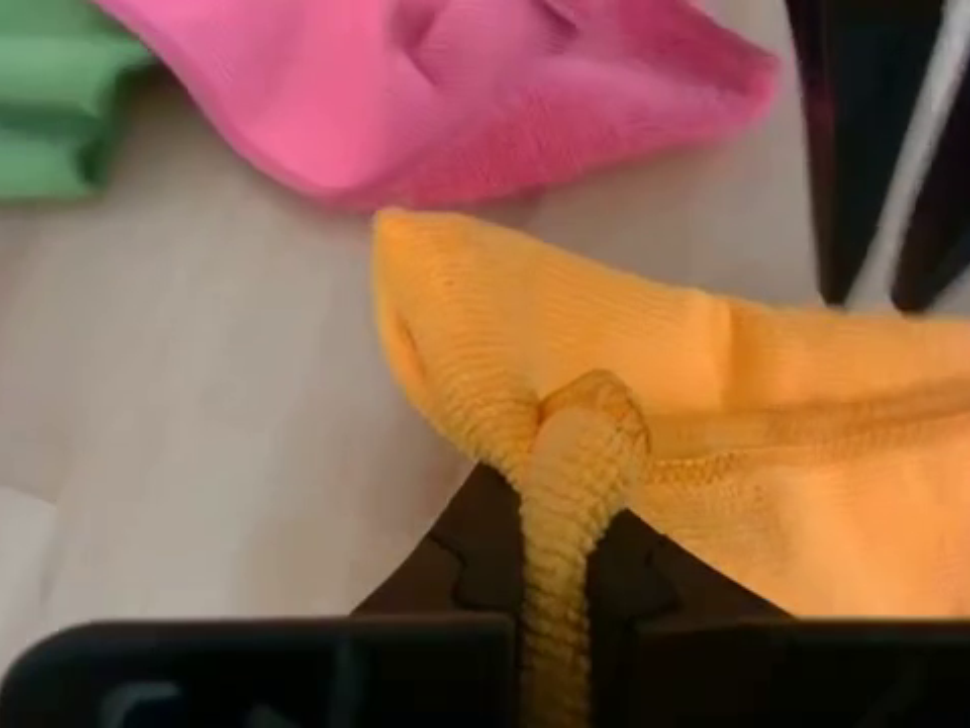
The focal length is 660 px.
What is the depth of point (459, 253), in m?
0.13
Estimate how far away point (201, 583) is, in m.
0.16
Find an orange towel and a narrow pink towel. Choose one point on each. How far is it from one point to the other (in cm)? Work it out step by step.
Orange towel: at (876, 456), depth ~ 15.7 cm
Narrow pink towel: at (405, 102), depth ~ 17.7 cm
Gap across the image ~ 14.8 cm
Depth gap = 17.7 - 15.7 = 2.0 cm
Distance = sqrt(gap across the image**2 + depth gap**2) = sqrt(14.8**2 + 2.0**2) = 14.9 cm
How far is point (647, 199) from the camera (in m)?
0.18
